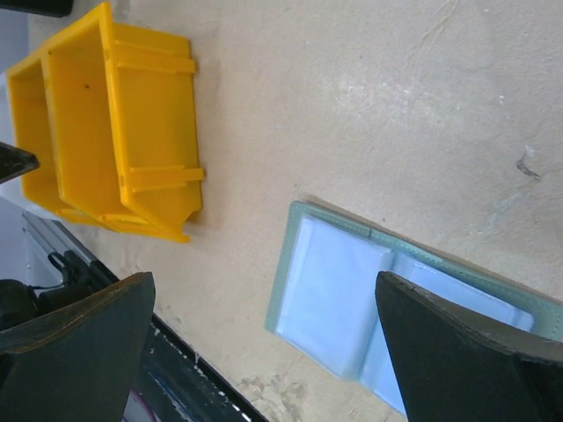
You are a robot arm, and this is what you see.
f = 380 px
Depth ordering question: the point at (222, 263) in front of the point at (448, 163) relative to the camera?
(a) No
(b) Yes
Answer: a
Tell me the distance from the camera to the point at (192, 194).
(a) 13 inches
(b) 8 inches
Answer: a
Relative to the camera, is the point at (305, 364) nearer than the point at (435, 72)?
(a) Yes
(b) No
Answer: b
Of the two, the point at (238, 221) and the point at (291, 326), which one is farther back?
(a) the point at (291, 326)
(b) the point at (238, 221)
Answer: b
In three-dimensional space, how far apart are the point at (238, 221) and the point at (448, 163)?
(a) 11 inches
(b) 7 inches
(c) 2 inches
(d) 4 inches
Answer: b
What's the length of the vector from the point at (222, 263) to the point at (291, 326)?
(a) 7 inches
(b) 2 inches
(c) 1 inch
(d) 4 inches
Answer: d
